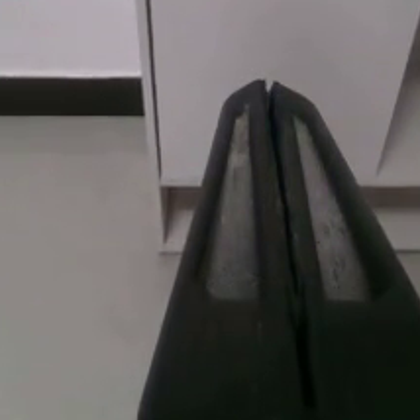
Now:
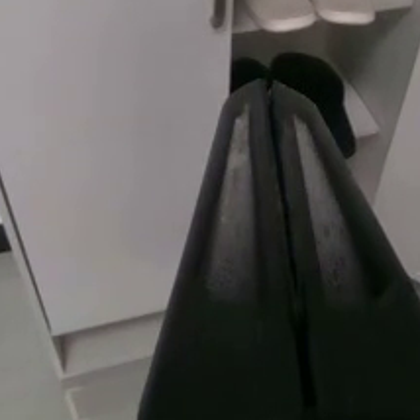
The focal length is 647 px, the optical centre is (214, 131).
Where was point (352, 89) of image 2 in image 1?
out of view
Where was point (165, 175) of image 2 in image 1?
out of view
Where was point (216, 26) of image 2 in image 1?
out of view
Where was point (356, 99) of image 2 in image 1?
out of view
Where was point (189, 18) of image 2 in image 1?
out of view
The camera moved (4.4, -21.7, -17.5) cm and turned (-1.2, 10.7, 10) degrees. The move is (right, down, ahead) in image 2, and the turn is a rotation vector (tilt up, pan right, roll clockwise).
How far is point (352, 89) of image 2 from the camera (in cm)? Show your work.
In image 1: out of view, so can't triangulate
Depth by eye ~ 93.2 cm
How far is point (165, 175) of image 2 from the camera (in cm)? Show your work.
In image 1: out of view, so can't triangulate
Depth by eye ~ 71.0 cm
